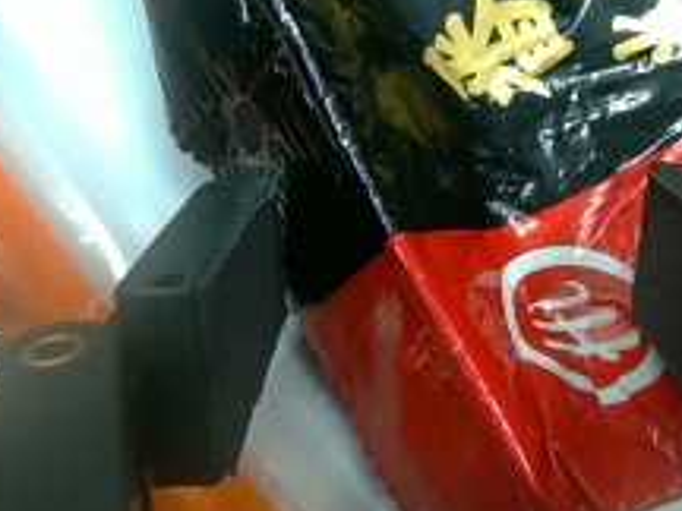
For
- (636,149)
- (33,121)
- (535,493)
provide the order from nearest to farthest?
(535,493), (636,149), (33,121)

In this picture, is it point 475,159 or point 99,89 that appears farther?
point 99,89

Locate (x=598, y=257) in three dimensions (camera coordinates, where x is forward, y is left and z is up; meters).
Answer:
(0.098, -0.038, 0.000)

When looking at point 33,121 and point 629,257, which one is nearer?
point 629,257

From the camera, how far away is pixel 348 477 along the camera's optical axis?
107 millimetres

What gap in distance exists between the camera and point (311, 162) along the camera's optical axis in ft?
0.309

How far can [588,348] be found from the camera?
0.092 m

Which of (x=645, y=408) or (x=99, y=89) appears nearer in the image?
(x=645, y=408)

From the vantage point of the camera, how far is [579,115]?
0.106 m

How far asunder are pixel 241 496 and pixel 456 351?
0.042m

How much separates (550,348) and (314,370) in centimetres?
4.0

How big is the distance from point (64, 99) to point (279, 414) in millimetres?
69

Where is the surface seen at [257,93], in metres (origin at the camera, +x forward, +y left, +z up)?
(0.103, 0.012, 0.024)

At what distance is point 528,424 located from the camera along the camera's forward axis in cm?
8.2

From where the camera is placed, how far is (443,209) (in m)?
0.095

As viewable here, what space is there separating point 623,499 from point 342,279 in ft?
0.148

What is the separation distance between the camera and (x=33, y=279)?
110mm

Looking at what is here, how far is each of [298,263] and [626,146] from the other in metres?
0.054

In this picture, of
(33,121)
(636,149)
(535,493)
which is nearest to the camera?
(535,493)

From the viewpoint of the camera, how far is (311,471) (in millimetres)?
107

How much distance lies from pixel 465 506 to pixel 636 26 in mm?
82

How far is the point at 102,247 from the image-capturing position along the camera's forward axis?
0.120m

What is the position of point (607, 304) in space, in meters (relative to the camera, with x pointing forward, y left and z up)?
(0.094, -0.038, -0.007)
